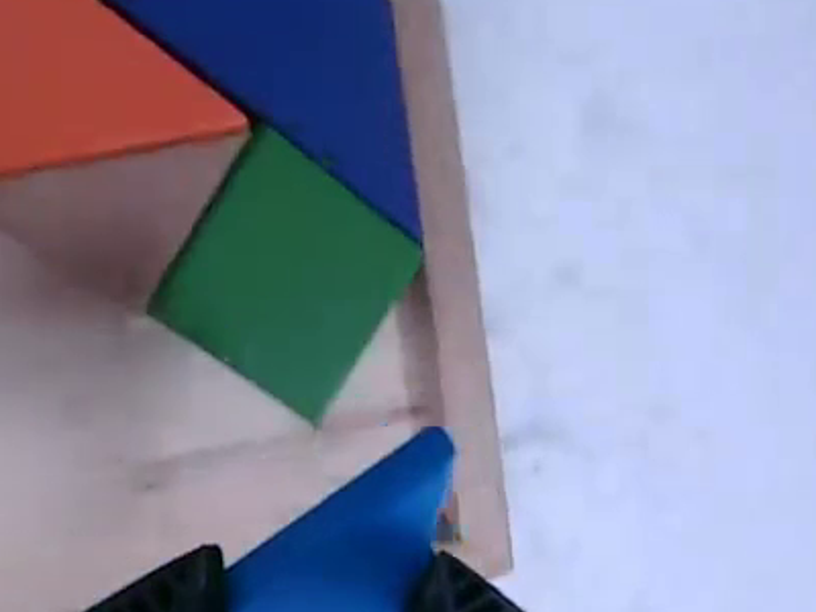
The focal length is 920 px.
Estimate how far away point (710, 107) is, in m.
0.18
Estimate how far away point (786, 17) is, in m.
0.18
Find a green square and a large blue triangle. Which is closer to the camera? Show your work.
Green square: at (290, 272), depth: about 15.2 cm
Large blue triangle: at (323, 590), depth: about 12.4 cm
Compare the depths: 12.4 < 15.2
Closer: large blue triangle
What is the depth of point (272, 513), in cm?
16.9
